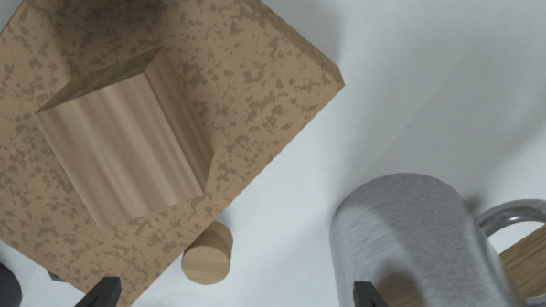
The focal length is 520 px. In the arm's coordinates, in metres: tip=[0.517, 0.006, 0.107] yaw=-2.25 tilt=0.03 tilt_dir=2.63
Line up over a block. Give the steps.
Block: at (128, 138)
Going straight down, the gripper lands at: (251, 137)
Error right in the image ≈ -0.042 m
Error up in the image ≈ 0.015 m
Image right, in the arm's axes = (cos(yaw), sin(yaw)) = (cos(-2.25), sin(-2.25)) = (-0.628, -0.778)
Image up, in the arm's axes = (-sin(yaw), cos(yaw)) = (0.778, -0.628)
Move = error right · image right + error up · image up = -0.042 · (-0.628, -0.778) + 0.015 · (0.778, -0.628) = (0.038, 0.023) m
Target = tip + move = (0.517, 0.006) + (0.038, 0.023) = (0.555, 0.029) m
Distance to move = √(0.038² + 0.023²) = 0.044 m
Lined up before the move (within 0.02 m)? 0.044 ≥ 0.02, so no
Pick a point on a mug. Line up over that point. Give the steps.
Mug: at (428, 245)
Going straight down, the gripper lands at: (251, 137)
Error right in the image ≈ 0.071 m
Error up in the image ≈ -0.032 m
Image right, in the arm's axes = (cos(yaw), sin(yaw)) = (cos(-2.25), sin(-2.25)) = (-0.628, -0.778)
Image up, in the arm's axes = (-sin(yaw), cos(yaw)) = (0.778, -0.628)
Move = error right · image right + error up · image up = 0.071 · (-0.628, -0.778) + (-0.032) · (0.778, -0.628) = (-0.069, -0.035) m
Target = tip + move = (0.517, 0.006) + (-0.069, -0.035) = (0.448, -0.029) m
Distance to move = √((-0.069)² + (-0.035)²) = 0.077 m
Lined up before the move (within 0.02 m)? 0.077 ≥ 0.02, so no
